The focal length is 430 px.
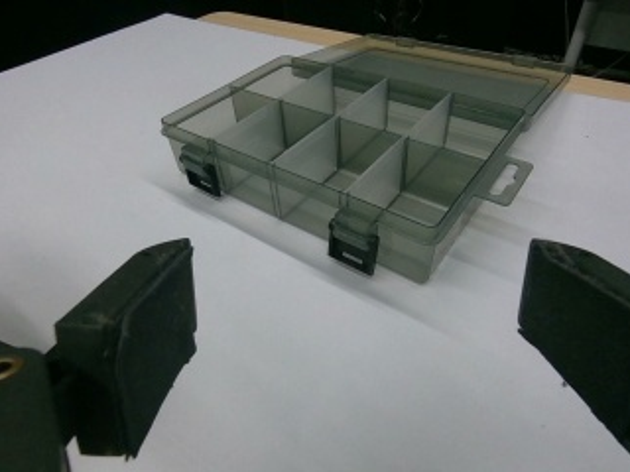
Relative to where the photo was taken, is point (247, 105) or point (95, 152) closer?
point (247, 105)

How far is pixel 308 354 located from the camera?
0.194 meters

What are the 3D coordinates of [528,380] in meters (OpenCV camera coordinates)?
(0.090, 0.061, 0.178)

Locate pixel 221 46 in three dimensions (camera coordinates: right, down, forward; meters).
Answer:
(-0.106, -0.217, 0.488)

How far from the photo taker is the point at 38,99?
0.415 metres

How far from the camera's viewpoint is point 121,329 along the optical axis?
2.46 inches

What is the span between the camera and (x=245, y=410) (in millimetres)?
178

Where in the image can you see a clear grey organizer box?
(298, 201)

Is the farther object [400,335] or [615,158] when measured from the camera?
[615,158]

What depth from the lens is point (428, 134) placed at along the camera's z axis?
273 millimetres

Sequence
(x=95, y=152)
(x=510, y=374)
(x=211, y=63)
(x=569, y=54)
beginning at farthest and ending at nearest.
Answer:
(x=569, y=54), (x=211, y=63), (x=95, y=152), (x=510, y=374)

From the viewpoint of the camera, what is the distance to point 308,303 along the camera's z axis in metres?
0.216

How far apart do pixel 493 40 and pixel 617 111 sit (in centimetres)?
150.8

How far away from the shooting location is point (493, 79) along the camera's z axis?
1.248ft

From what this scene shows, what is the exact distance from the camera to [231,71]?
43.4 centimetres

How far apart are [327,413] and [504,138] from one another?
17.3cm

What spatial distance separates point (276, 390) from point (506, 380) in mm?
98

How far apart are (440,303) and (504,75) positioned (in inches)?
10.82
